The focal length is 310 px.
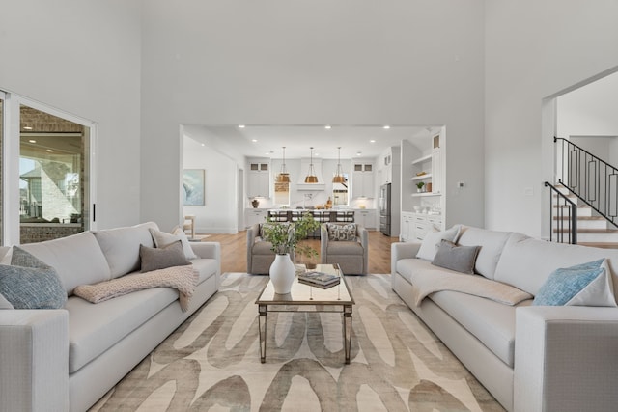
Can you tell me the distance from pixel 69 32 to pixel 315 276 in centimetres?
402

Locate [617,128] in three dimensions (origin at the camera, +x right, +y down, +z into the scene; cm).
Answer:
(600, -150, 603)

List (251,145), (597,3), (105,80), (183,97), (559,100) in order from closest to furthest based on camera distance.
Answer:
(597,3) → (105,80) → (183,97) → (559,100) → (251,145)

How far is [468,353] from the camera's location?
2.11m

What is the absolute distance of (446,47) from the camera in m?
5.20

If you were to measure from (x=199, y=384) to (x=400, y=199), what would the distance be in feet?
26.0

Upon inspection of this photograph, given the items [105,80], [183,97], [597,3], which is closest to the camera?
[597,3]

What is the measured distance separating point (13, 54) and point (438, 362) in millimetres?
4631

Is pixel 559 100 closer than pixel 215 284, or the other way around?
pixel 215 284

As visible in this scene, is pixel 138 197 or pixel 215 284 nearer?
pixel 215 284

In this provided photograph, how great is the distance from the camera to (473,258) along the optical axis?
123 inches

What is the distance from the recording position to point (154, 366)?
2.21m

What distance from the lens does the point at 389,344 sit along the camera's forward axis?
2.55m

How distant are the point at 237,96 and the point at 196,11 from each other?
158 centimetres

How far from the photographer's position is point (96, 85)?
4.15 meters

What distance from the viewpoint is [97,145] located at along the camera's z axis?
4277 millimetres

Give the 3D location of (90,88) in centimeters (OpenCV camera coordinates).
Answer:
(-285, -153, 404)

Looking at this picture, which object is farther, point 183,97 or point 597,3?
point 183,97

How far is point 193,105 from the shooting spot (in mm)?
5164

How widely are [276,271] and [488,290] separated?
167 cm

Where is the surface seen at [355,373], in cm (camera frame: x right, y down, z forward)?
(32, 115, 212)

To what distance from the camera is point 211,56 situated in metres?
5.16

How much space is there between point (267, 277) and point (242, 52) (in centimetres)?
371
